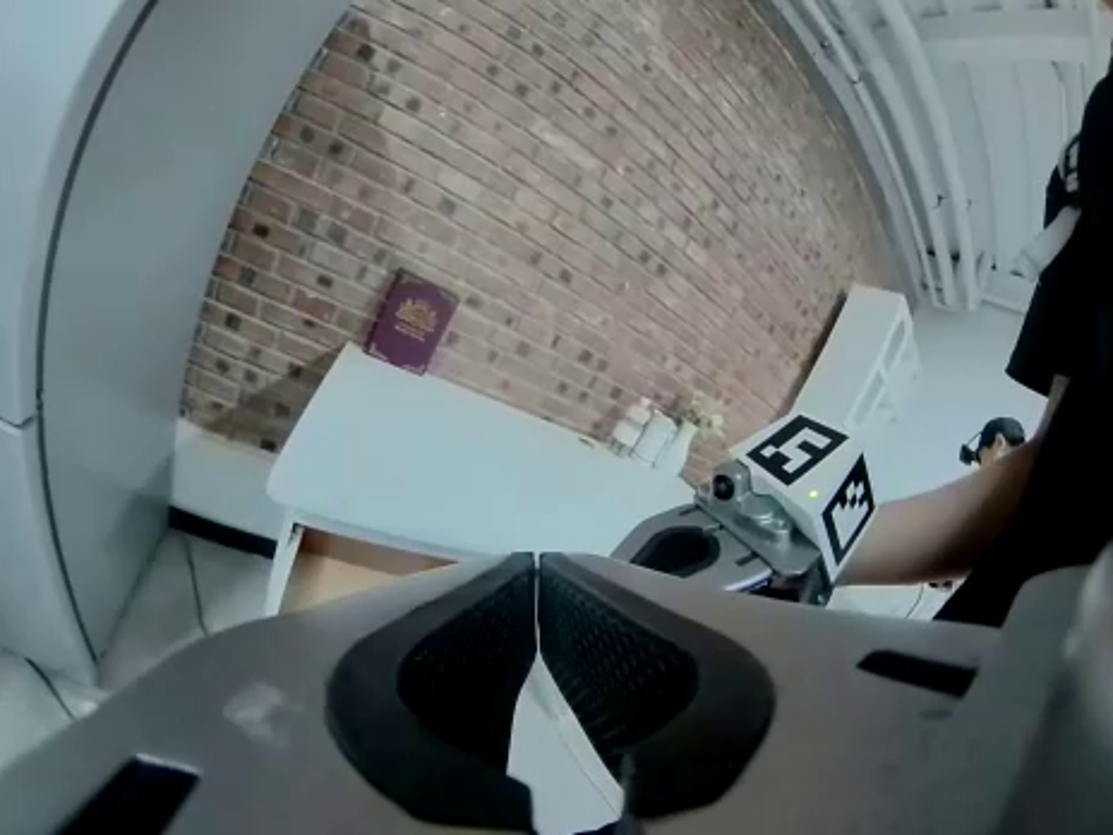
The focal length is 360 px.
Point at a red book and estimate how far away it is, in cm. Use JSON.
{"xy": [406, 322], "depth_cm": 82.8}
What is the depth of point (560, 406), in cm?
111.8
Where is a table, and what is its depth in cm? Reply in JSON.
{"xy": [452, 461], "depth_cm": 59.9}
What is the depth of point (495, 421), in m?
0.893
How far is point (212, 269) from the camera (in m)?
0.664
